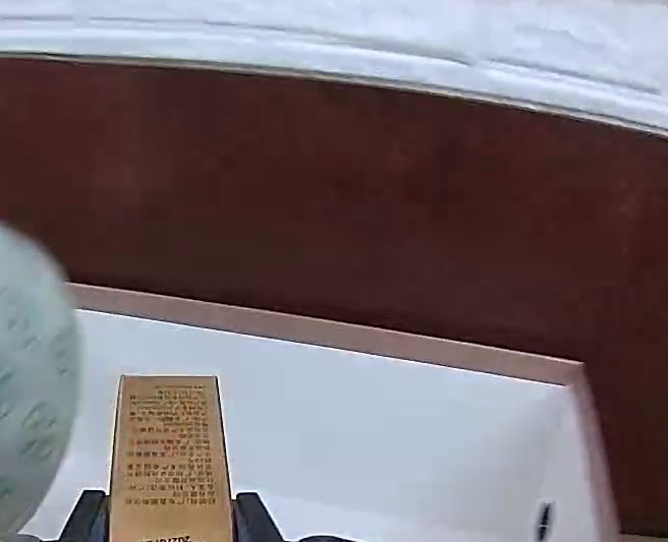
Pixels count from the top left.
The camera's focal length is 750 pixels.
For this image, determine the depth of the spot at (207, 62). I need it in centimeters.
~36.1 cm.
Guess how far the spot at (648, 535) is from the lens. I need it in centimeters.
~41.5 cm.
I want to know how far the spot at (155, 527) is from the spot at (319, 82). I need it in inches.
~10.9 in.
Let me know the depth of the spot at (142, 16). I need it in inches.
~14.4 in.
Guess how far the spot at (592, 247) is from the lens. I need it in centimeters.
~36.0 cm.
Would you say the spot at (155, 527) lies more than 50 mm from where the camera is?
Yes.
